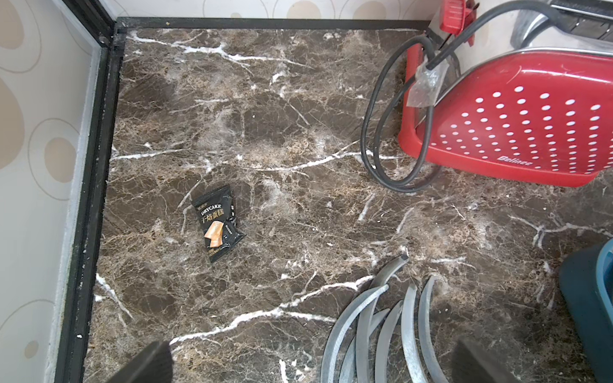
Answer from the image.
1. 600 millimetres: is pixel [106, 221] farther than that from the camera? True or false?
false
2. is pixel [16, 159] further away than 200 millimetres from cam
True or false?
true
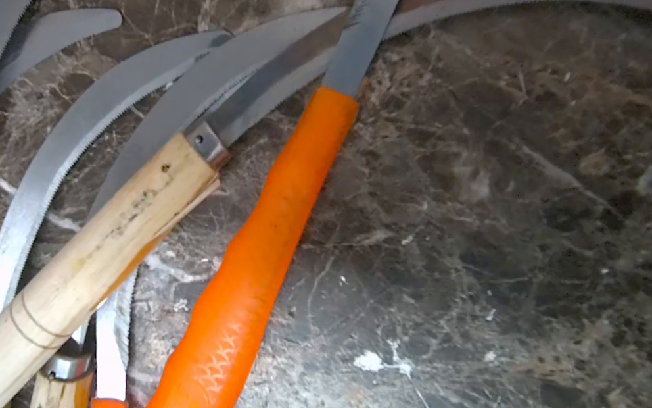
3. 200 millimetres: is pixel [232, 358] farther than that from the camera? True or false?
false
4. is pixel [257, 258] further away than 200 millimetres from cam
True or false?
false
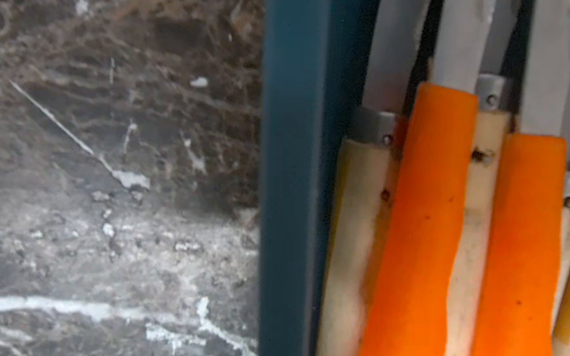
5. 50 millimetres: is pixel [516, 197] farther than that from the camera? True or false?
true
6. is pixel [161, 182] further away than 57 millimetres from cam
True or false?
true
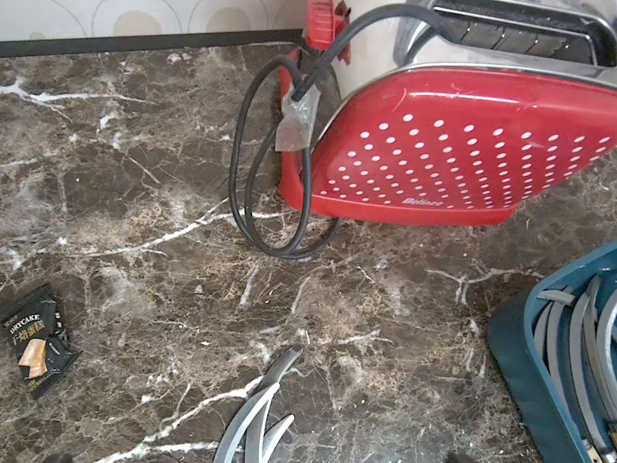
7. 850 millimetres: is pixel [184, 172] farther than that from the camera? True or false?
false
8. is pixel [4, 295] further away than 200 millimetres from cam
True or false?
true
